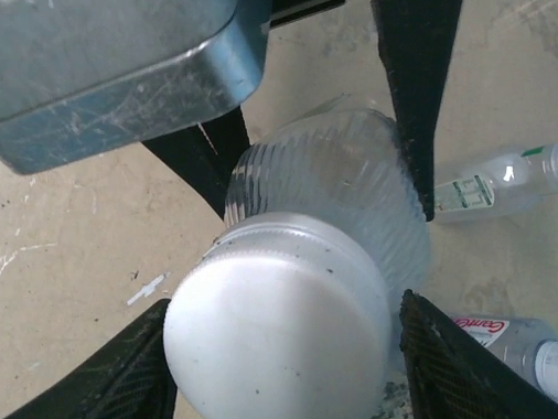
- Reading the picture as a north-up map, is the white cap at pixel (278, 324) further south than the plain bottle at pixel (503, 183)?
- Yes.
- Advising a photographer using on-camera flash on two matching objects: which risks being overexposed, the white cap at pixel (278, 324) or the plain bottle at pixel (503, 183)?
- The white cap.
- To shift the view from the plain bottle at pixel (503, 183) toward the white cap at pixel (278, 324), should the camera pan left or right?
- Left.
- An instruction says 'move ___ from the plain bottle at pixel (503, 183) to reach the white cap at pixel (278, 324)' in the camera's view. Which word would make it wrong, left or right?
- Right.
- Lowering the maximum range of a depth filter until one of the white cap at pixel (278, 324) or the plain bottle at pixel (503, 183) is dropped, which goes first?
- The plain bottle.
